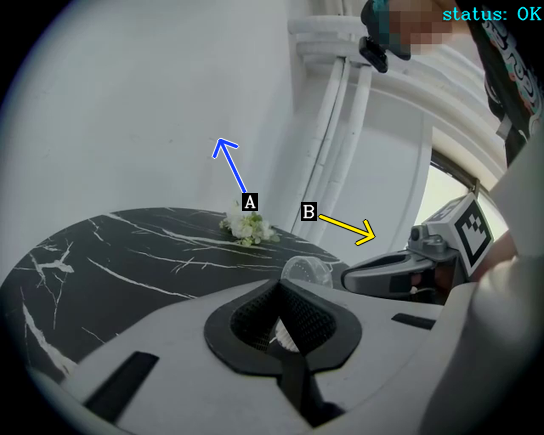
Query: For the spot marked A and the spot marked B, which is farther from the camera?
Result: spot marked B
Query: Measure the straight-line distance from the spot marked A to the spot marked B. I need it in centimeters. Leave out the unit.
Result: 104.7
